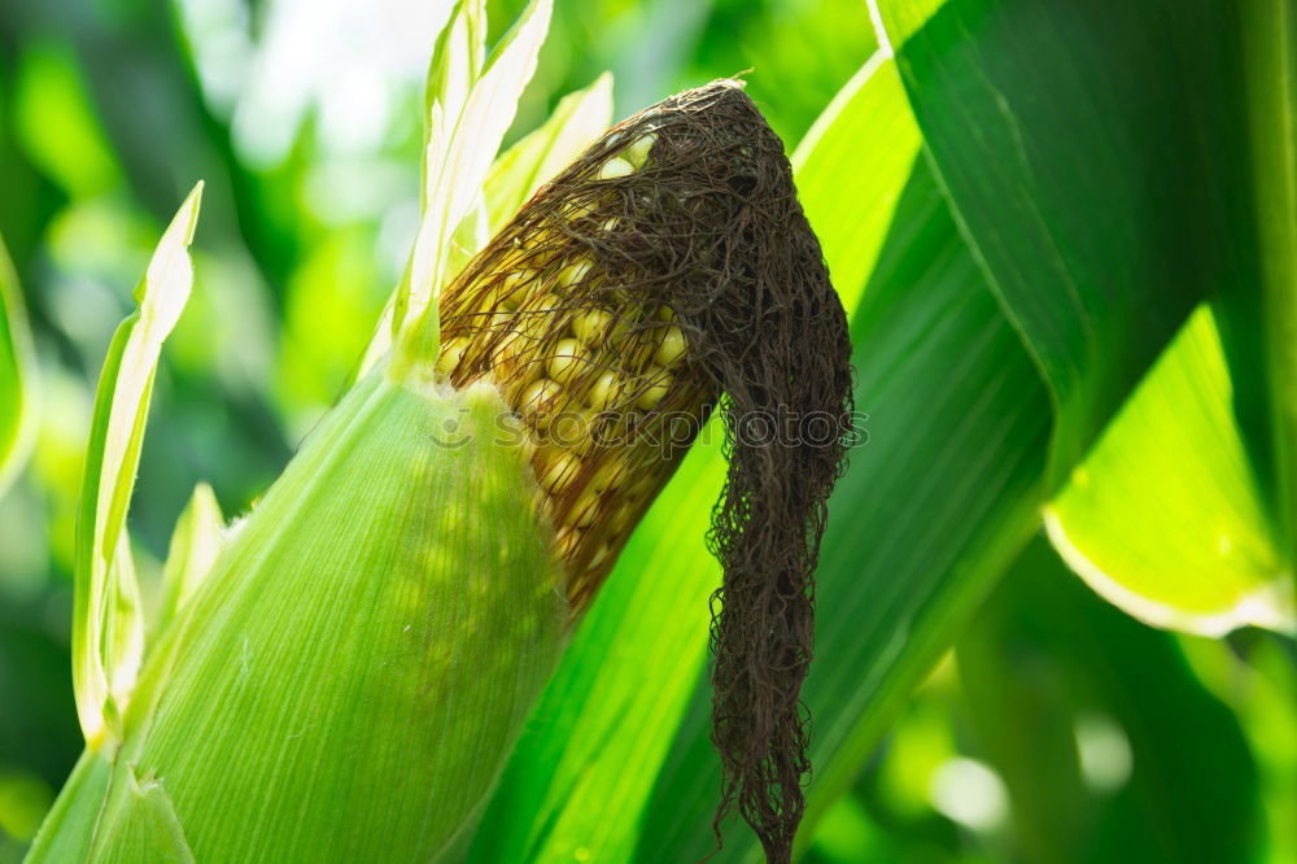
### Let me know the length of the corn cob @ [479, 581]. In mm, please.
Roughly 180mm at its longest.

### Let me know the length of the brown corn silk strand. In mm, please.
Roughly 136mm at its longest.

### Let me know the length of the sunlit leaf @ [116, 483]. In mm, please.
Roughly 105mm at its longest.

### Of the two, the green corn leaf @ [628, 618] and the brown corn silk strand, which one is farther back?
The more distant is the green corn leaf.

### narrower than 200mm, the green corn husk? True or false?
True.

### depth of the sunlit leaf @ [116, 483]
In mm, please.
The depth is 294mm.

